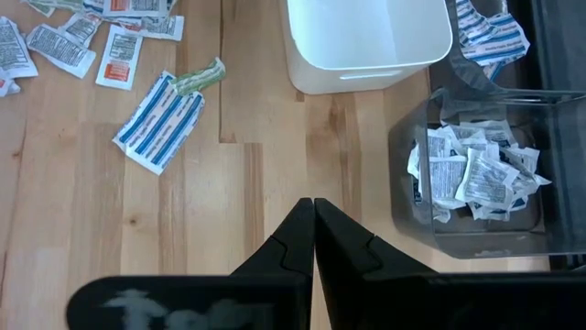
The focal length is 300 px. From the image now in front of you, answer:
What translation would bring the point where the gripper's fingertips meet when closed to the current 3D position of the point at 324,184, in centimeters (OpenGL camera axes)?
(2.3, -0.3, -19.6)

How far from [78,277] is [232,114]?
20.3cm

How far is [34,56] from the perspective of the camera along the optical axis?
0.279m

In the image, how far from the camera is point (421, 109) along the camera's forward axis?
0.260 meters

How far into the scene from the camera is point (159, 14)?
302mm

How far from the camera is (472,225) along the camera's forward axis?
31.5 cm

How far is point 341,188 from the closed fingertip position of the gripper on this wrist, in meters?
0.203

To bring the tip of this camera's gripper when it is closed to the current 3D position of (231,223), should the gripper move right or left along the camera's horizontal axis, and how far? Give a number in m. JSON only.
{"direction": "left", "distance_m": 0.069}

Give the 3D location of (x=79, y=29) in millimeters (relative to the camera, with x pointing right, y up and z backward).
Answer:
(-208, 131, -287)

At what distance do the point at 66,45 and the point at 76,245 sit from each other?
190mm

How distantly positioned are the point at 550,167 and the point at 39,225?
0.519 meters

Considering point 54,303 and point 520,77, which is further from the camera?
point 520,77

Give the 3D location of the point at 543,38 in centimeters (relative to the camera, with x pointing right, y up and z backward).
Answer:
(28.6, 14.2, -33.3)

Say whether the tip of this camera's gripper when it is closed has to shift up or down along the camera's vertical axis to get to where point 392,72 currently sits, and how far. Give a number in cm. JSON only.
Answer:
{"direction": "up", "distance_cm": 9.9}

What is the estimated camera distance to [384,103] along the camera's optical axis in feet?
1.073

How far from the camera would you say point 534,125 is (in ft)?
1.102

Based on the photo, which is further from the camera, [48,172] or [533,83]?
[533,83]

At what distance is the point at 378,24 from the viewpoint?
33.8cm

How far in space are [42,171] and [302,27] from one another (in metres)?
0.292

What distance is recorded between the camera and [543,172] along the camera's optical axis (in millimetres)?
332

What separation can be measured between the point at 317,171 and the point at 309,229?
0.229 m

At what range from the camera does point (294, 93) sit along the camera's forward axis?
1.031ft

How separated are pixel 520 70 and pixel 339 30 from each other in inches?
8.72

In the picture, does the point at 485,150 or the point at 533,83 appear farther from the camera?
the point at 533,83

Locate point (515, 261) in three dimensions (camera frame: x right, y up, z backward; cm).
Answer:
(24.6, -10.8, -32.3)
